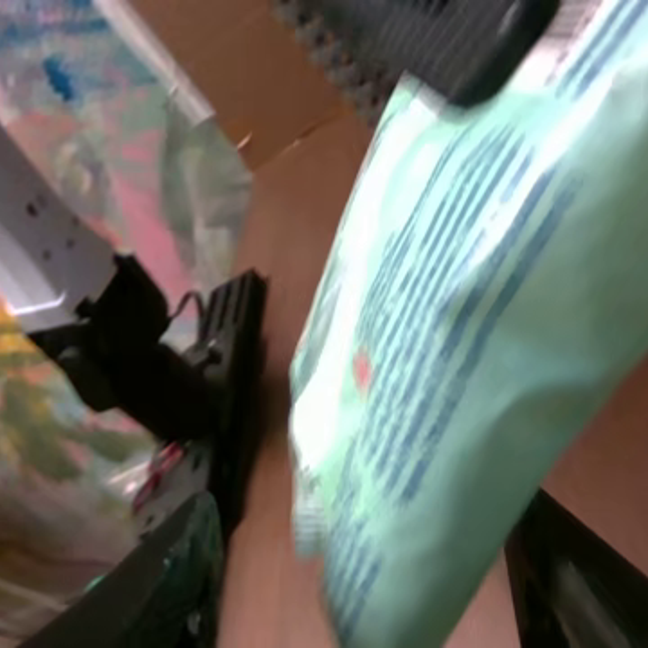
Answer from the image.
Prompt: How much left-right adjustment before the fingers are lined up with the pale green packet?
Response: right by 0.7 inches

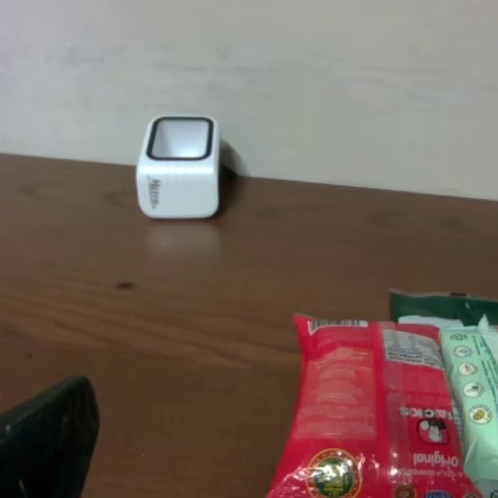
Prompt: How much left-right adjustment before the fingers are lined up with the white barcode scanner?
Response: left by 6.0 inches

